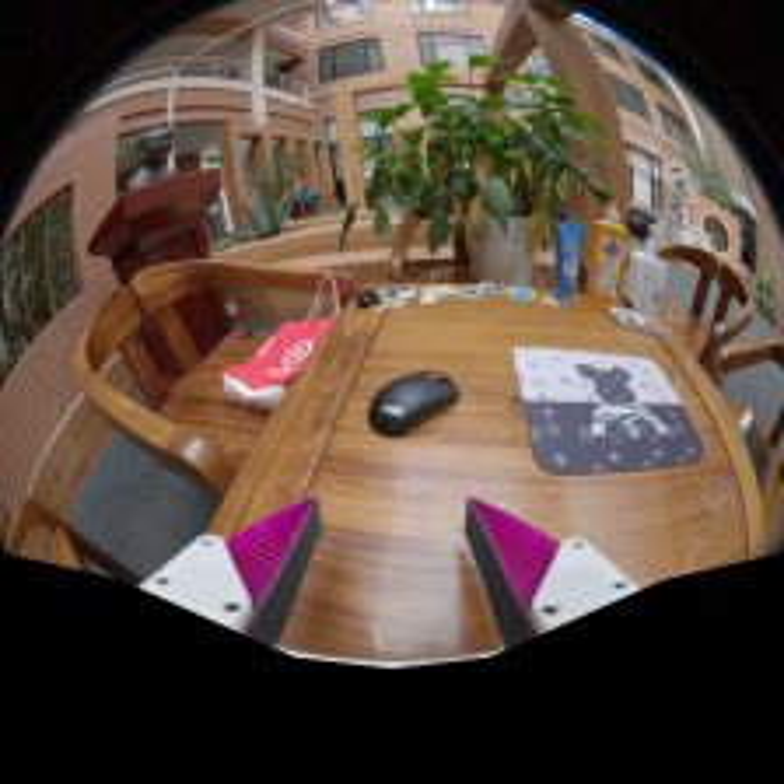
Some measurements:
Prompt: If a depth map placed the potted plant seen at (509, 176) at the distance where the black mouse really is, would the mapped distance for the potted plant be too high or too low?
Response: too low

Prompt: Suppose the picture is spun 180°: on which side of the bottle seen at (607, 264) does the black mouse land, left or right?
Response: right

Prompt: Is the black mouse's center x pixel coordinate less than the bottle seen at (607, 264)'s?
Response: yes

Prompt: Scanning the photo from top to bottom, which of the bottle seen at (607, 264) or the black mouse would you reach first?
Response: the bottle

